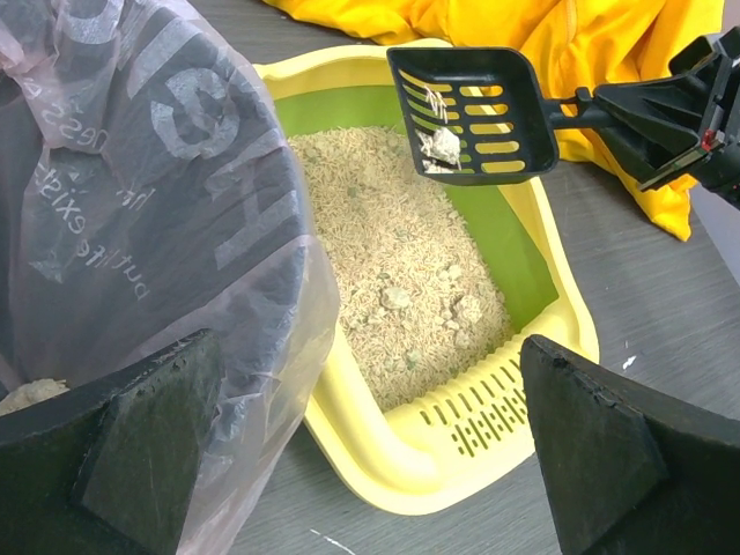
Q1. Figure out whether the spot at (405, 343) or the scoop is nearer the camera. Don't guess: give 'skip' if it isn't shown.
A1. the scoop

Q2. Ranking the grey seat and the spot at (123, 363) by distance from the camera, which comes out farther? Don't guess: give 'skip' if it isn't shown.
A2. skip

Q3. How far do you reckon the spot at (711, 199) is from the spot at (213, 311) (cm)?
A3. 77.8 centimetres

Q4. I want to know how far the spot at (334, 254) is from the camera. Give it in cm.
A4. 46.7 centimetres

